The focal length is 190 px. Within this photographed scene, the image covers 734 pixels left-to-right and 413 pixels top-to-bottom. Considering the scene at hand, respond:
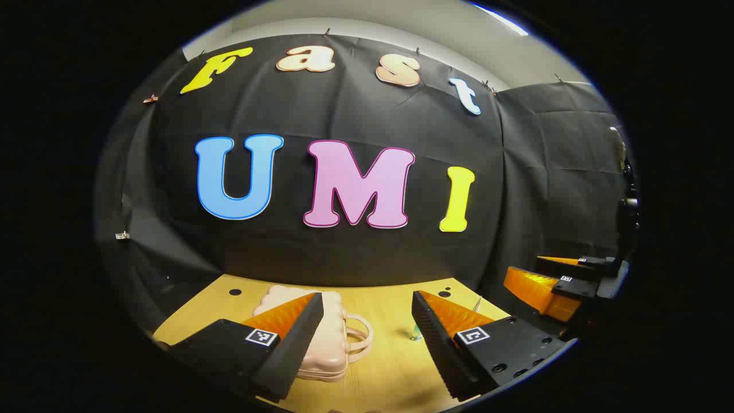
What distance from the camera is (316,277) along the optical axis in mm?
653

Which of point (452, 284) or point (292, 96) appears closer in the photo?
point (292, 96)

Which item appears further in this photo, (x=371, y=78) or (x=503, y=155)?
(x=503, y=155)

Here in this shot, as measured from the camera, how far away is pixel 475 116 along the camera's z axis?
65.2cm

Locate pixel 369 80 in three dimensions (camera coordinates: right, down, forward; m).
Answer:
(0.016, -0.560, 0.524)

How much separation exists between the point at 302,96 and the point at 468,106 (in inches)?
29.06

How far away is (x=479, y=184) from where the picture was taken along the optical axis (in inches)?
27.63

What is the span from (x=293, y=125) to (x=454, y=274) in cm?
97.6

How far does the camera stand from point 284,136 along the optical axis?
19.96 inches

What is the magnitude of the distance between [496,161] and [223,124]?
3.864 ft

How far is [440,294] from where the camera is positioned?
636mm

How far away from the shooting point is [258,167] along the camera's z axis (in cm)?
50.1

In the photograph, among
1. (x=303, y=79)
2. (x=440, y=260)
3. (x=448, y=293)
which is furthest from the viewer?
(x=440, y=260)

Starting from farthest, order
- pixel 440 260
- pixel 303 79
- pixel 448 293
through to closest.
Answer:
1. pixel 440 260
2. pixel 448 293
3. pixel 303 79

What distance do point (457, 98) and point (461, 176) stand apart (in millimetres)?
433

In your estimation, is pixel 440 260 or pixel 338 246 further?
pixel 440 260

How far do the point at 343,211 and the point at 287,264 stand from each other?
0.315 m

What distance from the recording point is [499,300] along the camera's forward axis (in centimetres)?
68.5

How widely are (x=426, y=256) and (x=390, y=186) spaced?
36.3 cm

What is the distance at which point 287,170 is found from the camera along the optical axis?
53.4cm

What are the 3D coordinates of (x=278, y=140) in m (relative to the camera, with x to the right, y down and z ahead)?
(-0.279, -0.257, 0.503)

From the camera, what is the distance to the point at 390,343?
14.77 inches

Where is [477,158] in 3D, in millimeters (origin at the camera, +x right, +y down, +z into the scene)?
(503, -271, 682)
